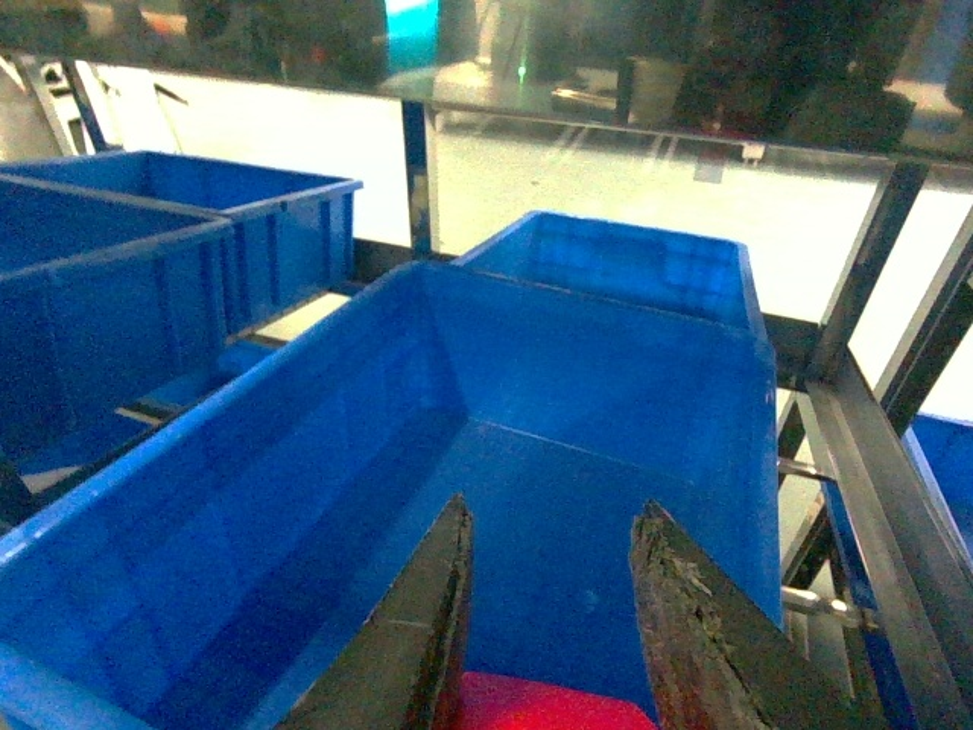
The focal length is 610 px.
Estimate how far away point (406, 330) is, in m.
0.573
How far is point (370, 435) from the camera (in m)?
0.555
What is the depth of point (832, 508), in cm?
68.4
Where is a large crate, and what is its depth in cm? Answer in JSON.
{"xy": [666, 269], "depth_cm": 92.8}
